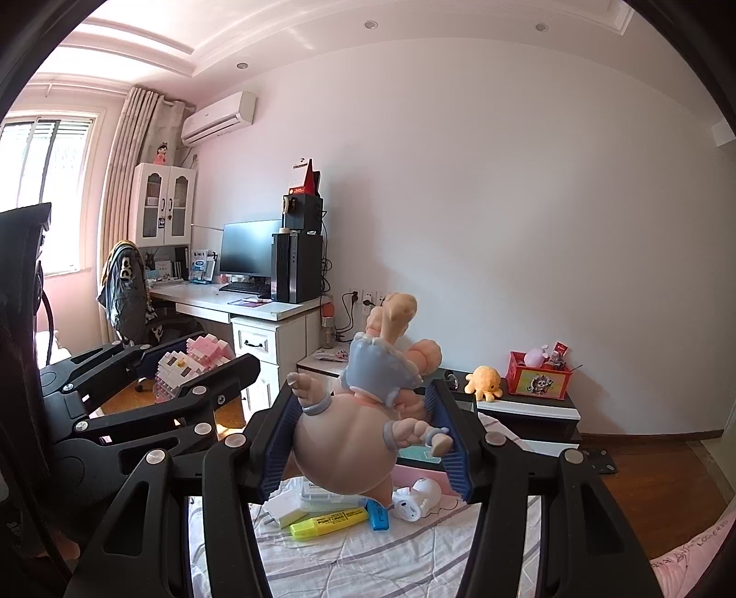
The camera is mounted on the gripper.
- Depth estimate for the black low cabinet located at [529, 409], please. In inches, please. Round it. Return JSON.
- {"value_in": 44}
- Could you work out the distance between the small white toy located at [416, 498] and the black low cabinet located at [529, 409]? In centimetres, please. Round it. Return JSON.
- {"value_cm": 110}
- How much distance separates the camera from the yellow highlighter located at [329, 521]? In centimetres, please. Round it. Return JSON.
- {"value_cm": 28}
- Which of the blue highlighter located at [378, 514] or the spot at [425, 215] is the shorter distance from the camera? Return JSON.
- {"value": "blue highlighter located at [378, 514]"}
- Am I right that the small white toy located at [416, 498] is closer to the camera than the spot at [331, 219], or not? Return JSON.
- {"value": true}
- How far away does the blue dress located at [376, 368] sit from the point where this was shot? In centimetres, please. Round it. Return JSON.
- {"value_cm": 10}
